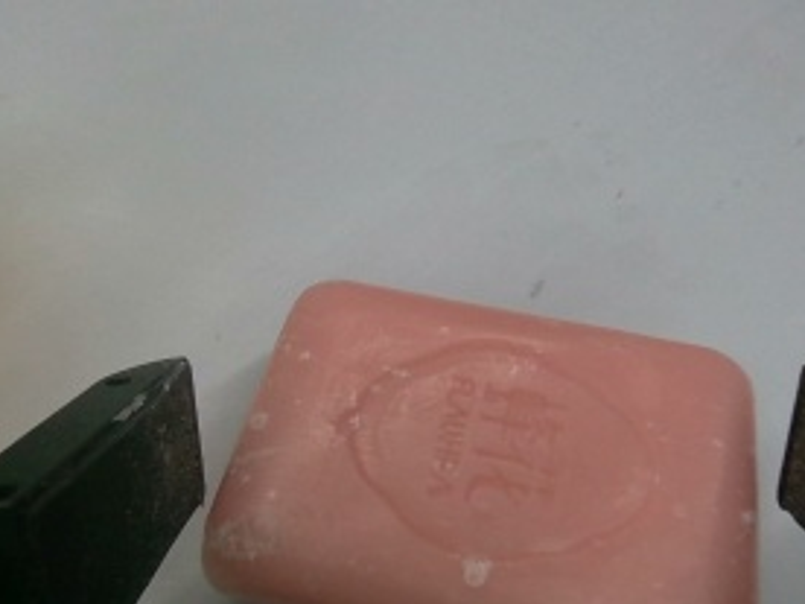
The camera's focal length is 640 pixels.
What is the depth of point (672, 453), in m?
0.090
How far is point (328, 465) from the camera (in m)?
0.088
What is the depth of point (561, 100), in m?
0.171
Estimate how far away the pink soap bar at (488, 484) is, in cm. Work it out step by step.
Physical size ≈ 7.2 cm
Opposite edges: (243, 435), (752, 537)
Apparent size = √((752 − 243)² + (537 − 435)²) = 519 px
Distance from the camera = focal length × physical size ÷ apparent size = 640 × 7.2 ÷ 519 = 8.9 cm
